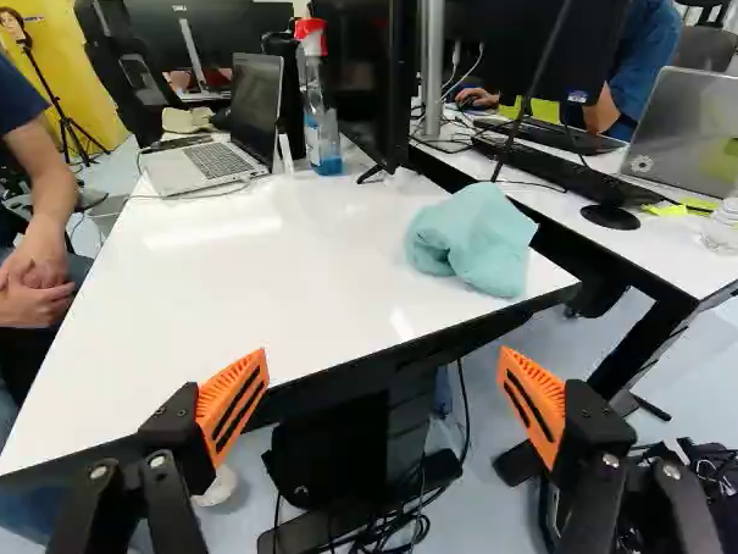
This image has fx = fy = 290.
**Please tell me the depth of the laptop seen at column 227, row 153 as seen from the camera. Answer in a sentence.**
Its depth is about 77.3 cm.

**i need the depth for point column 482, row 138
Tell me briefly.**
Approximately 79.3 cm.

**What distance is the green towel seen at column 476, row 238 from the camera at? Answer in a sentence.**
I'd say 40.3 cm.

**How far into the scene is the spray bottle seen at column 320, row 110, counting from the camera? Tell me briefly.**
61.3 cm, roughly.

